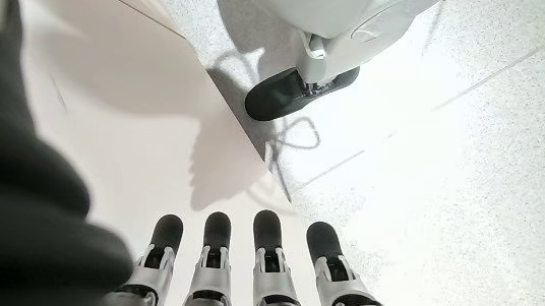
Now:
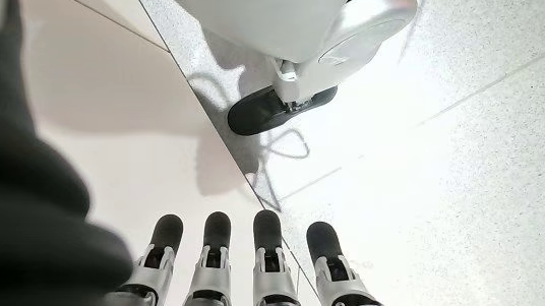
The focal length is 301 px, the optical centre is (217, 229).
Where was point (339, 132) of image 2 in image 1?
[361, 114]
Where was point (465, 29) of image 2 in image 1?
[492, 2]
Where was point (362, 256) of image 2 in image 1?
[386, 241]
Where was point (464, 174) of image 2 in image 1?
[493, 153]
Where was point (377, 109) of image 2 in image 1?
[401, 88]
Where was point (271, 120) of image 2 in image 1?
[290, 104]
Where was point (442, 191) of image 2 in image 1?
[471, 172]
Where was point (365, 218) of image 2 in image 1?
[389, 201]
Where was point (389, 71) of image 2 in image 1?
[414, 48]
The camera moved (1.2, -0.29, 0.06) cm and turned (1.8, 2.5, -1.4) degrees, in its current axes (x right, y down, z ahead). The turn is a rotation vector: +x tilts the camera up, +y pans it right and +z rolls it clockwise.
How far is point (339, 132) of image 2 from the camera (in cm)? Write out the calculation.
Same point in image 1: (361, 114)
Lens distortion: small
Without the rotation = (361, 114) rotated by (-1.8, -2.5, 1.4) degrees = (346, 130)
Shift in x = 346 - 339 = 7 px, too small to triangulate
Estimated depth: about 46.7 cm
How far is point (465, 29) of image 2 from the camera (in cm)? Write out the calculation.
Same point in image 1: (492, 2)
Lens distortion: too large to triangulate
Estimated depth: about 39.8 cm
